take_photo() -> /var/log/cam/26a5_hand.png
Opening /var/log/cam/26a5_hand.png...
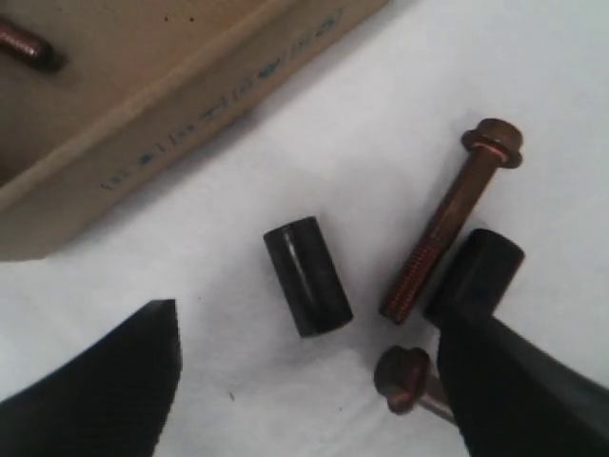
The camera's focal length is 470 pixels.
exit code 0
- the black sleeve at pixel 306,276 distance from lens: 12.7 centimeters
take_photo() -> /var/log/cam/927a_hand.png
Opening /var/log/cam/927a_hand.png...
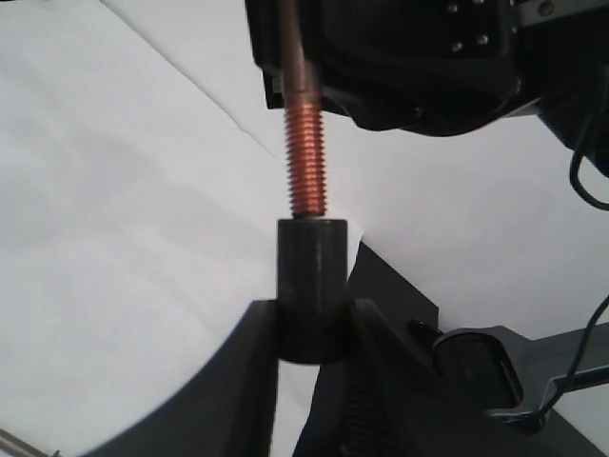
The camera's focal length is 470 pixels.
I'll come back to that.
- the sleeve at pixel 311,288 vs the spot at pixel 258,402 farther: The sleeve at pixel 311,288
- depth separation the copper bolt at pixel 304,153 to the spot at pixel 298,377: 37.6 centimeters
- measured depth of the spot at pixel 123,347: 39.0 centimeters
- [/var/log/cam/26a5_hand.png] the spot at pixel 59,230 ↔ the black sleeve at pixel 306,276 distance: 6.4 centimeters
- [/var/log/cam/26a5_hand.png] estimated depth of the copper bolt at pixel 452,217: 13.9 centimeters
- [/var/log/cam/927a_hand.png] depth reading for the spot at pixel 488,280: 71.6 centimeters
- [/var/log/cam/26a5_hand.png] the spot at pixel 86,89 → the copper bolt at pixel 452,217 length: 11.4 centimeters
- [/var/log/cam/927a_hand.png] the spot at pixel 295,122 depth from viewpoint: 11.2 centimeters
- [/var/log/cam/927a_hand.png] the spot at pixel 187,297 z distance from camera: 46.5 centimeters
